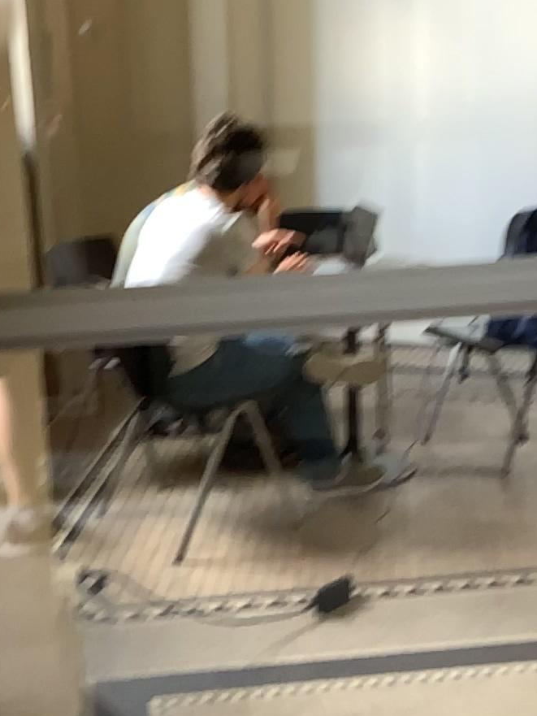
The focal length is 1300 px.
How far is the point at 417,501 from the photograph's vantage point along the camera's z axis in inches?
169

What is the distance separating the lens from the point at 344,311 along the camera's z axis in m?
1.80

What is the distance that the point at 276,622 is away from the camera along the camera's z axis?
3.47 m

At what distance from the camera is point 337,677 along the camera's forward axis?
3183 millimetres

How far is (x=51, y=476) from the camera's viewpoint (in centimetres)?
445

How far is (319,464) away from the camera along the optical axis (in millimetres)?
4293

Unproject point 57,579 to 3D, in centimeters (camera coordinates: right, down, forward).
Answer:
(-49, 51, 295)

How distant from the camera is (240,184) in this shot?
13.0ft

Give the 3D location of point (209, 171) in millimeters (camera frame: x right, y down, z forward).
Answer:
(-179, -561, 3967)

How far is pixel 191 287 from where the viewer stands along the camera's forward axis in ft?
5.91

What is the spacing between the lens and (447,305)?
1.81 meters
